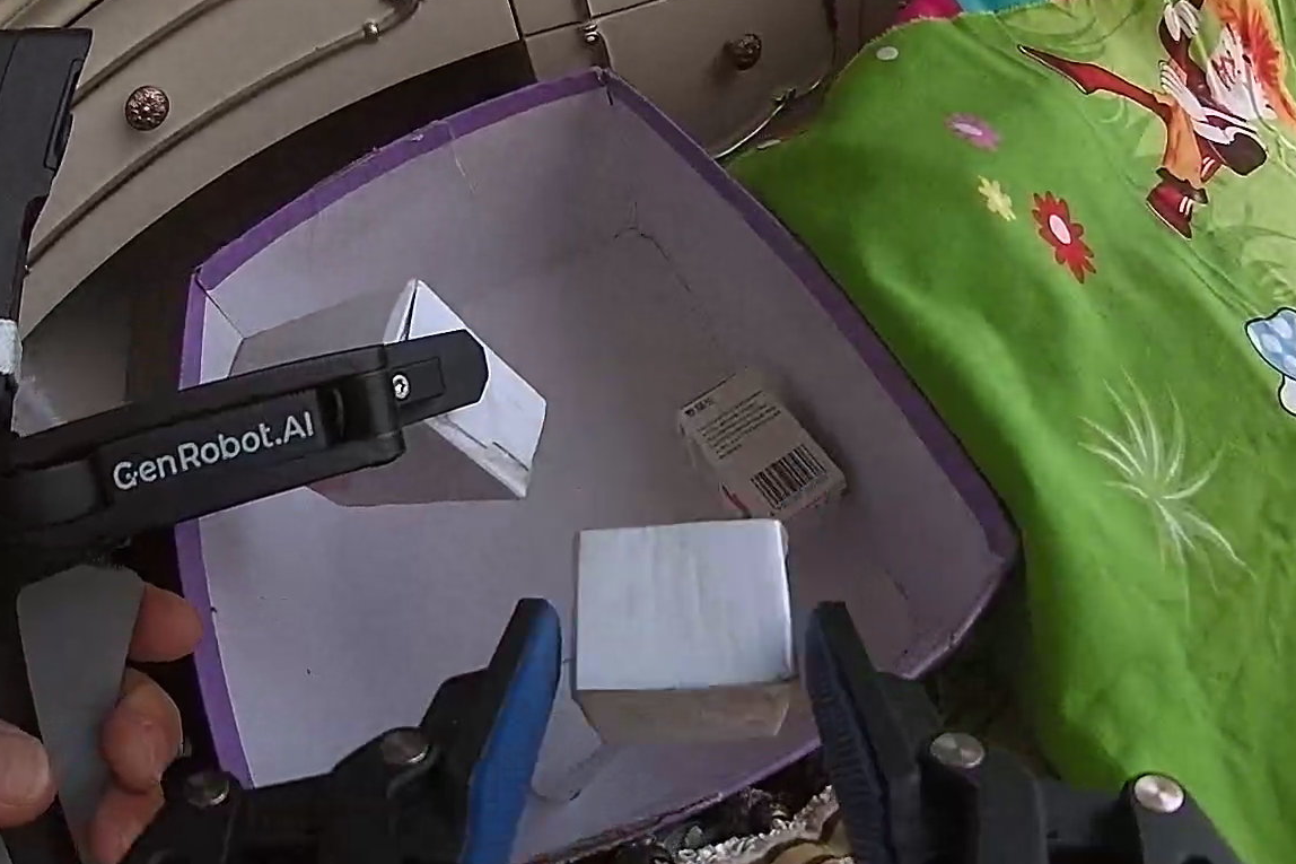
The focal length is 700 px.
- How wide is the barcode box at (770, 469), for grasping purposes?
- Looks like 43mm.
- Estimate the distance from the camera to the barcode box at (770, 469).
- Around 276mm.
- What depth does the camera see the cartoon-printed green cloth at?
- About 232mm from the camera.
